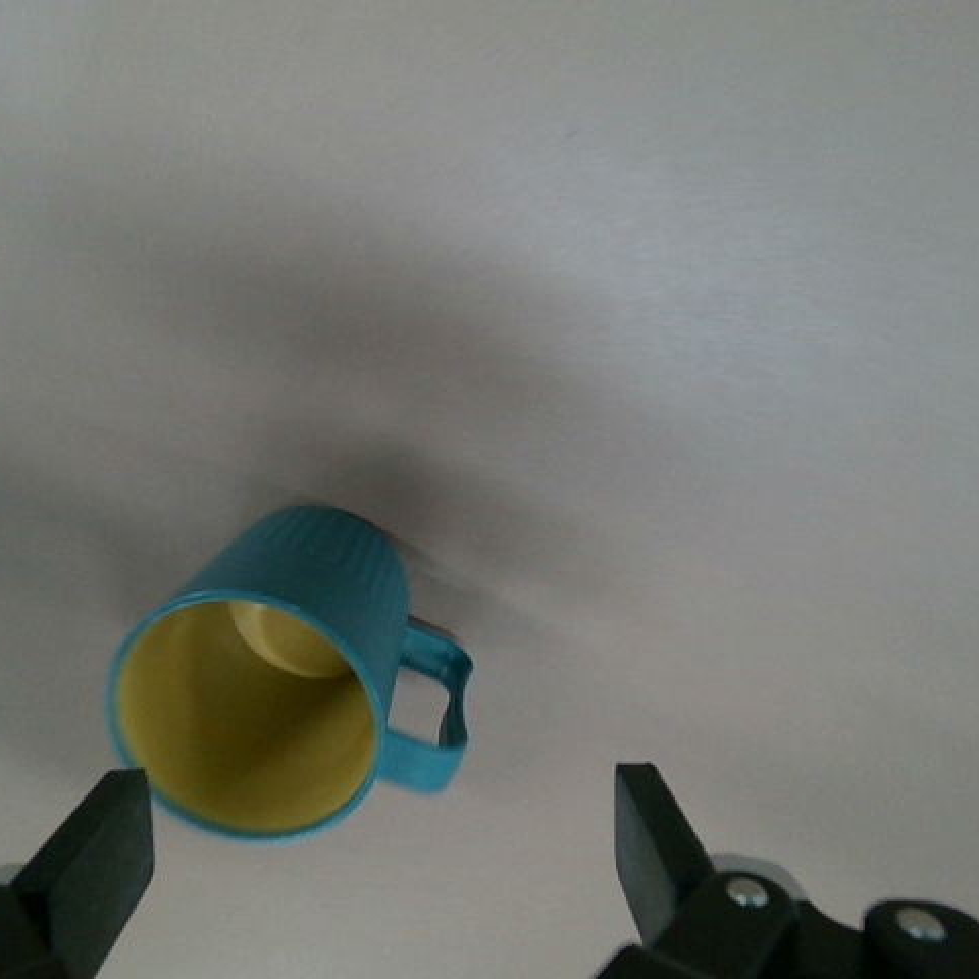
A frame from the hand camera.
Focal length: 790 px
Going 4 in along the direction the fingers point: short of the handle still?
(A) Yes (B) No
(A)
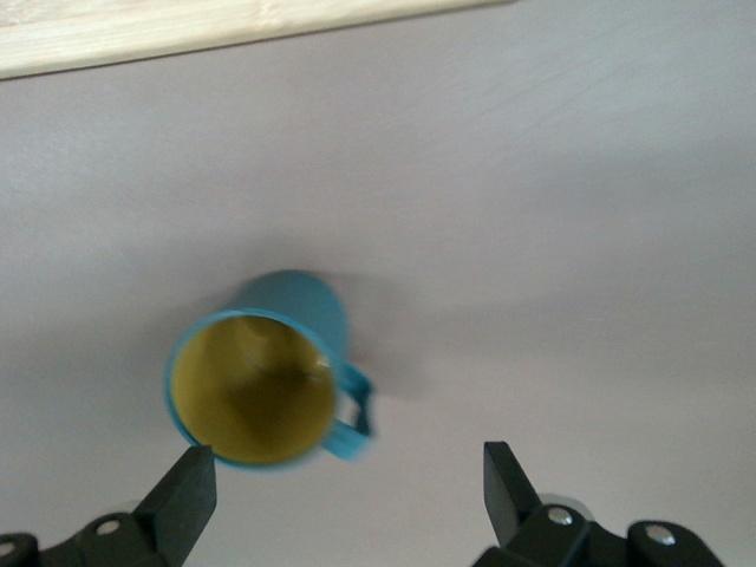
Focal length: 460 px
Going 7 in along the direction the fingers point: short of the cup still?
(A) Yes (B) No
(B)
